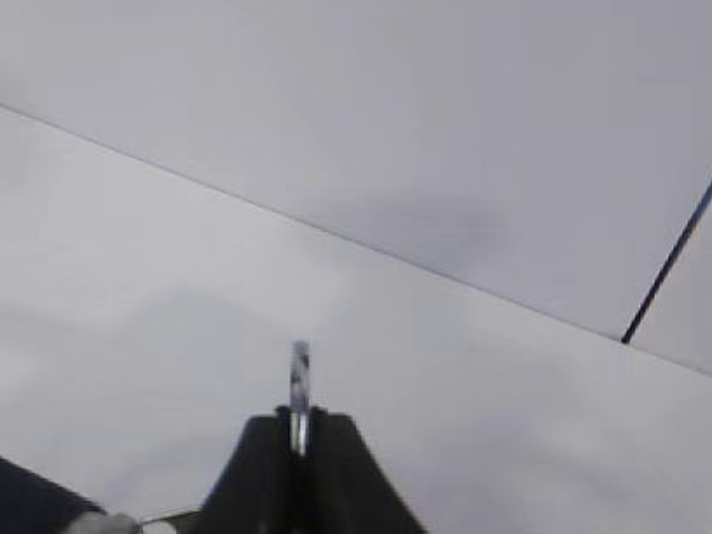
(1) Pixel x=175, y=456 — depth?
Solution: 36.6cm
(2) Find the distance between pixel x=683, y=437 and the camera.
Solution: 40.0cm
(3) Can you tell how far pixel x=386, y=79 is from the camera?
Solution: 40.3cm
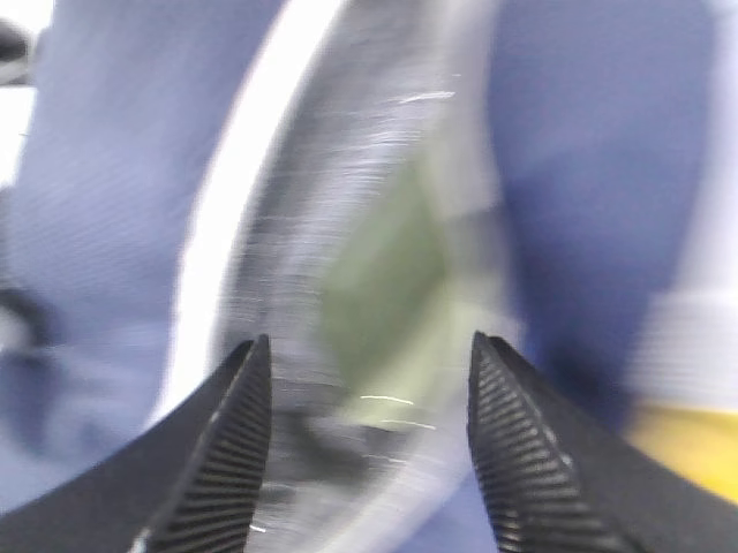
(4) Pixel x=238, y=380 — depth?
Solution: 9.6cm
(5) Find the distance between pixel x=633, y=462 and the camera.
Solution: 7.4cm
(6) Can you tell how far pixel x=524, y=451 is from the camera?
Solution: 8.6cm
